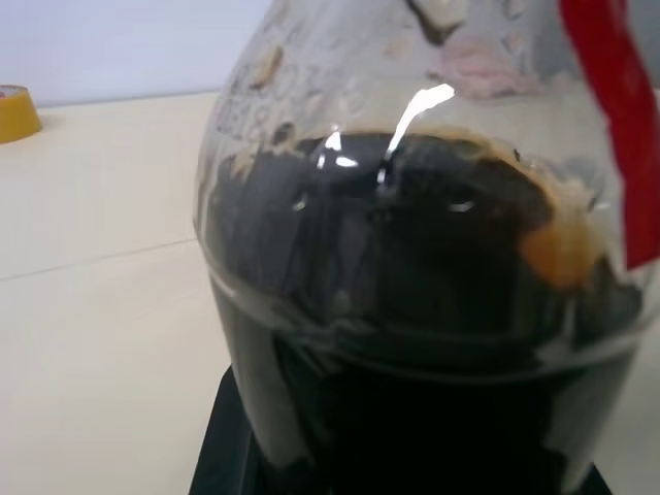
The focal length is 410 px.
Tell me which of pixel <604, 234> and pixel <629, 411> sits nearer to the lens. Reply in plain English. Of pixel <604, 234> and pixel <629, 411>, the one in front from the camera's view is pixel <629, 411>.
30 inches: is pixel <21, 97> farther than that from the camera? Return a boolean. false
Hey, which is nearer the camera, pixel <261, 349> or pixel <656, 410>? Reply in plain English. In the depth comparison of pixel <261, 349> and pixel <656, 410>, the closer one is pixel <261, 349>.
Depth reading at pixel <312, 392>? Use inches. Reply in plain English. From where the picture was taken, pixel <312, 392> is about 2.6 inches away.
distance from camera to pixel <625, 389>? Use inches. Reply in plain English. The camera is separated from pixel <625, 389> by 3.5 inches.
